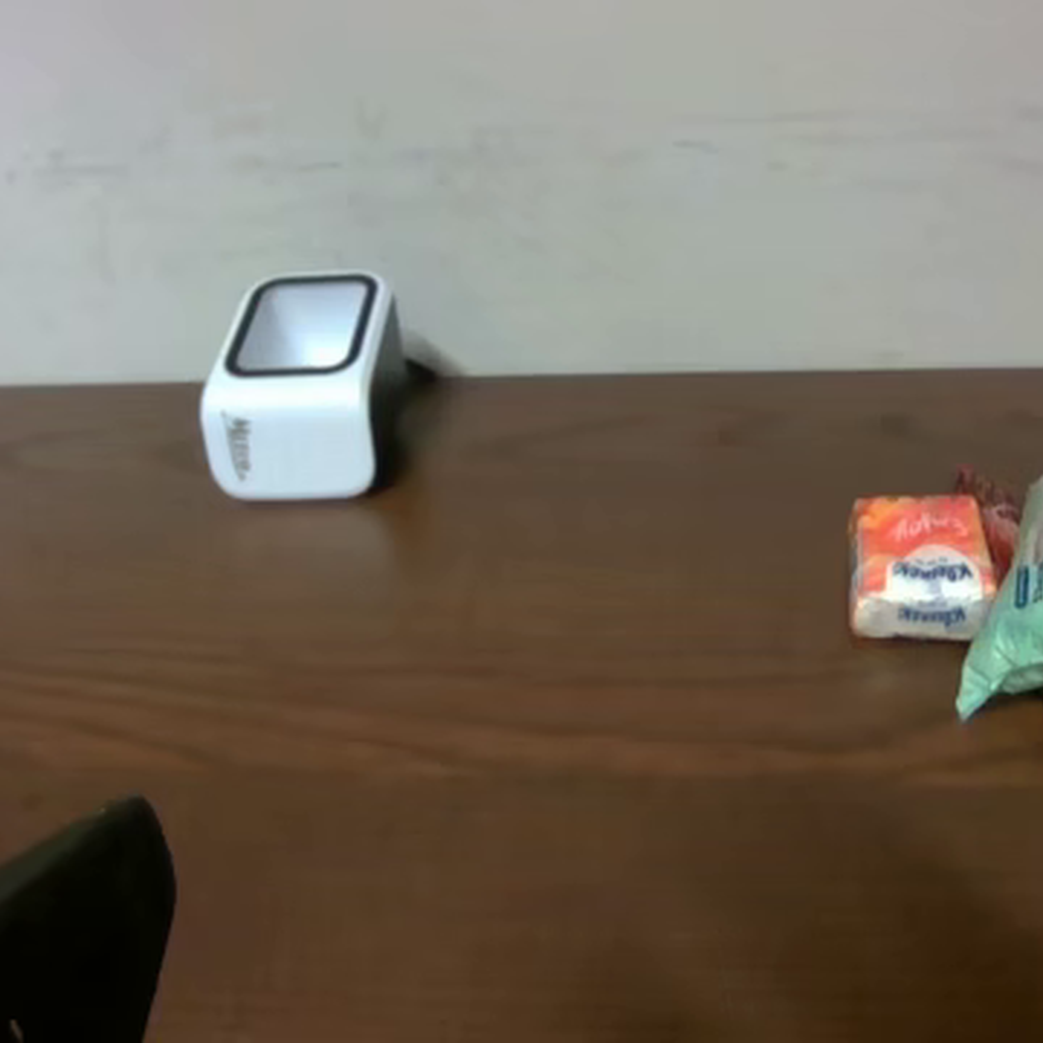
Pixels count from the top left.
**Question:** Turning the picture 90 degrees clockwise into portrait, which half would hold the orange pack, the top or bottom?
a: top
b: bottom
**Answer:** b: bottom

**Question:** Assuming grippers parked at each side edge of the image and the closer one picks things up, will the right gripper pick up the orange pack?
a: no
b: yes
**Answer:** b: yes

